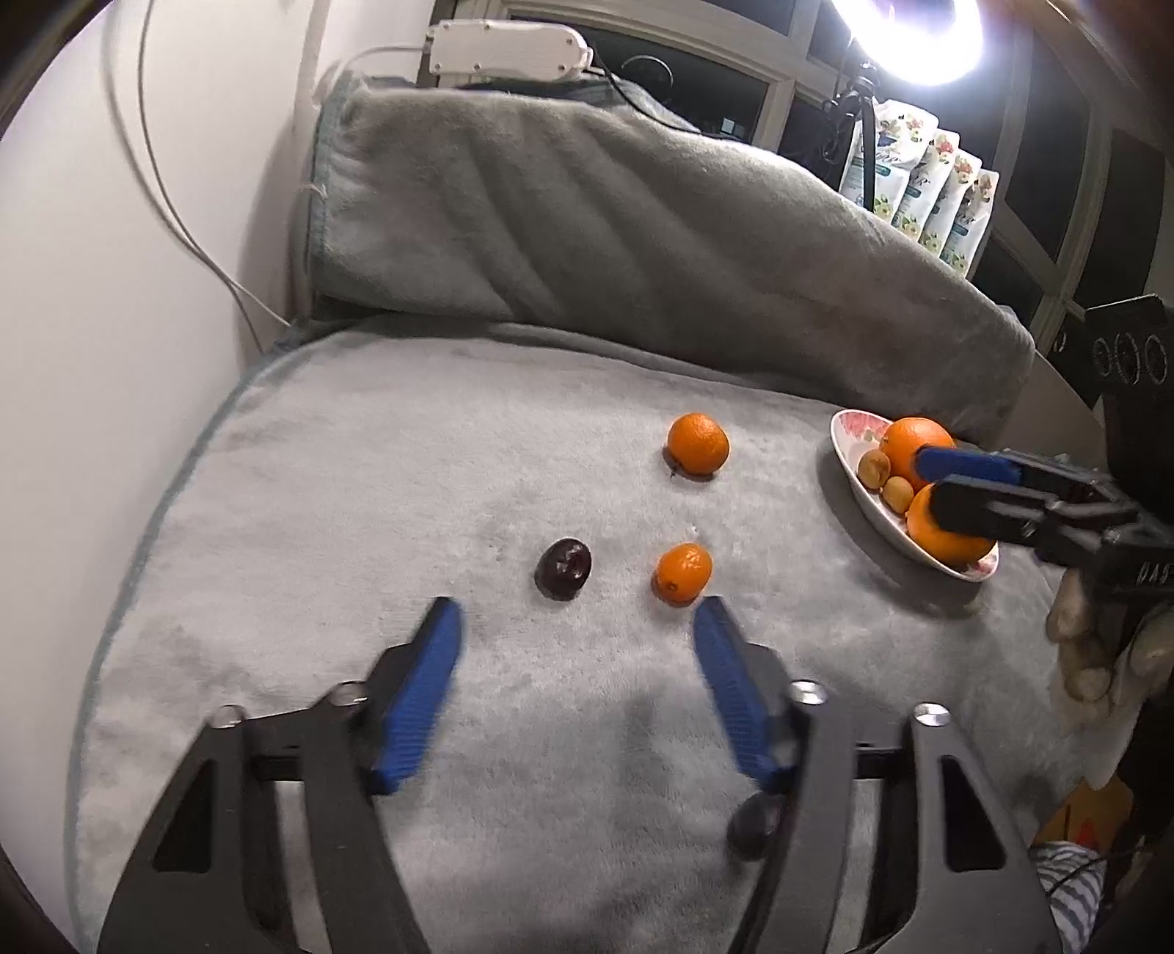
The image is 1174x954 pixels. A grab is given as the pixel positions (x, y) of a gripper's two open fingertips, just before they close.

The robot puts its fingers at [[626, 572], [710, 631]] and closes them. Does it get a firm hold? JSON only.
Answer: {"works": false, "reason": "slips"}

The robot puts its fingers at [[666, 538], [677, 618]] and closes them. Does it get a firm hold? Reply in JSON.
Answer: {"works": true}

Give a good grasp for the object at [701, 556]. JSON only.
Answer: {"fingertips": [[639, 550], [721, 602]]}

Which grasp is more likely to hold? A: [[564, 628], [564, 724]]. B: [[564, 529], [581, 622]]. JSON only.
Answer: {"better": "B", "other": "misses"}

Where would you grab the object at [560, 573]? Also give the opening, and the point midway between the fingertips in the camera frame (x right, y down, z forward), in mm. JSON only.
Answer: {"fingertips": [[512, 557], [611, 587]], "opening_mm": 43, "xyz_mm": [-7, 36, 186]}

